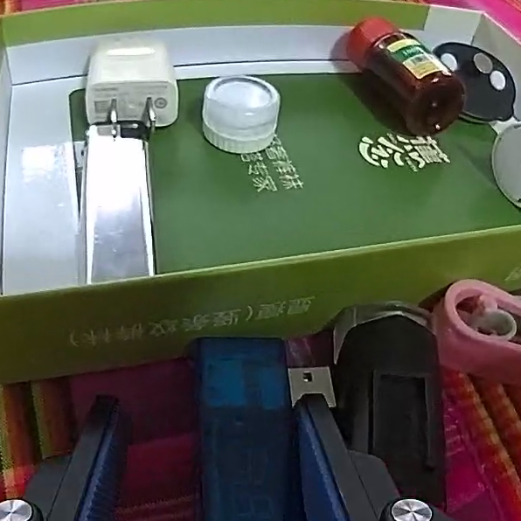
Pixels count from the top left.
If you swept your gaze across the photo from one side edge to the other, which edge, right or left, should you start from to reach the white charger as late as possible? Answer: right
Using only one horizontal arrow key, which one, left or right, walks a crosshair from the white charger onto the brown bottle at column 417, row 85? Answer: right
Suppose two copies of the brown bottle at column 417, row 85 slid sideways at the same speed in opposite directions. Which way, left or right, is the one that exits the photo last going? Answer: left
